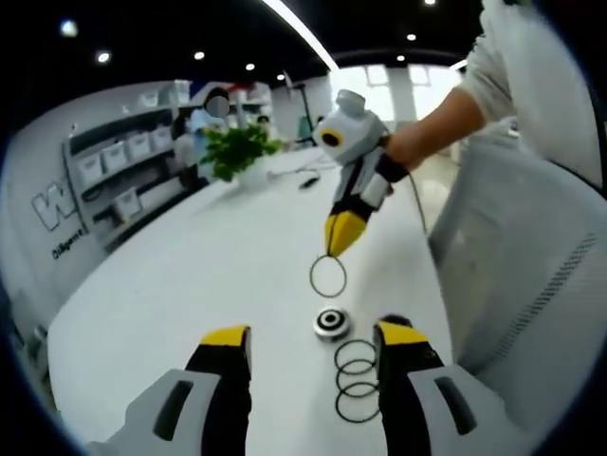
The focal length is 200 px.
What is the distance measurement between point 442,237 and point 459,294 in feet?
0.37

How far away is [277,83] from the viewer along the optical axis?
13.604 ft

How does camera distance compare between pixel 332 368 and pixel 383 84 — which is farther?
pixel 383 84

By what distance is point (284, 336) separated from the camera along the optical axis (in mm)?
213

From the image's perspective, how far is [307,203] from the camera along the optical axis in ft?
1.82

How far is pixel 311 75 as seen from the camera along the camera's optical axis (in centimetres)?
409.0

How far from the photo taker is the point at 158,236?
620 millimetres

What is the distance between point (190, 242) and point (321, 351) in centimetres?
47.8

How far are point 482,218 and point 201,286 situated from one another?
0.47 meters

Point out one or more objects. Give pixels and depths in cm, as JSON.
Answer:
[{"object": "bare metal wheel", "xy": [331, 324], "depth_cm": 19.7}]

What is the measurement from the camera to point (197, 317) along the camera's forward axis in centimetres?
25.5

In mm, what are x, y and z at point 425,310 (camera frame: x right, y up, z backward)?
(138, -91, -199)

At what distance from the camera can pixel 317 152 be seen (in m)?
1.45

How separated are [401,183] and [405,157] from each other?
0.37 metres

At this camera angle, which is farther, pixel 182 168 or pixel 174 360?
pixel 182 168

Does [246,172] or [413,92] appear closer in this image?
[246,172]

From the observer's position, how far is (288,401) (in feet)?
0.47

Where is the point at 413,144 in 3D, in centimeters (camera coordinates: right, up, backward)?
(14.0, 11.8, -22.5)
